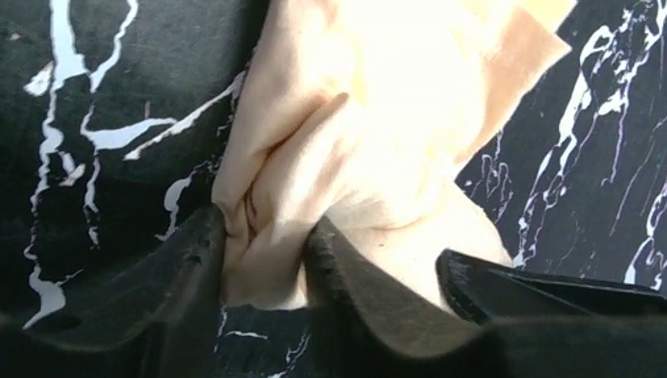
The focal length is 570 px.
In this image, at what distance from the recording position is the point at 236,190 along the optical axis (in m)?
0.143

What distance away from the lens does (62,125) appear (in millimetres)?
120

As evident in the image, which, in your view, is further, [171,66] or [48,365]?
[171,66]

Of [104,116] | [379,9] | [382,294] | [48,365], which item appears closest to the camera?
[48,365]

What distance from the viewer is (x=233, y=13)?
13.6cm

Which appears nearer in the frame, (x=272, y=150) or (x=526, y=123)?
(x=272, y=150)

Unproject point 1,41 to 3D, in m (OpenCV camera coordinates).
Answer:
(-0.067, -0.029, 0.106)

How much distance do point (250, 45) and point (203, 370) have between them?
0.258 feet

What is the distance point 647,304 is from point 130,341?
175 mm

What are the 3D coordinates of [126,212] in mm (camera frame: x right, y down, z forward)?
(-52, 6, 139)

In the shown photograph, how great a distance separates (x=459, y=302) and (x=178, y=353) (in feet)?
0.321

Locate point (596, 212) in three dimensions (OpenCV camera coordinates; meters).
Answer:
(0.132, 0.011, 0.304)

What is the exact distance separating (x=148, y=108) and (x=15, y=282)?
51 millimetres

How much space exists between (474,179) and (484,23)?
0.072 m

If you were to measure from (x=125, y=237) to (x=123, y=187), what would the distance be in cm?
1.4

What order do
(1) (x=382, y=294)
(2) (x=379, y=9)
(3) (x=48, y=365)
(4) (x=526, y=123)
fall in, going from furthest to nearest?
(4) (x=526, y=123), (2) (x=379, y=9), (1) (x=382, y=294), (3) (x=48, y=365)

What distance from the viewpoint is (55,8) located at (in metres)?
0.110

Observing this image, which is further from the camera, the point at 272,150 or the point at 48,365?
the point at 272,150

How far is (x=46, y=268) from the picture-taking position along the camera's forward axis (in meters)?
0.131

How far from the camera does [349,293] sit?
0.300 ft

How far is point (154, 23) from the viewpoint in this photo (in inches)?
4.88

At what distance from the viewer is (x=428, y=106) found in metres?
0.170

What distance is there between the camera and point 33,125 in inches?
4.57
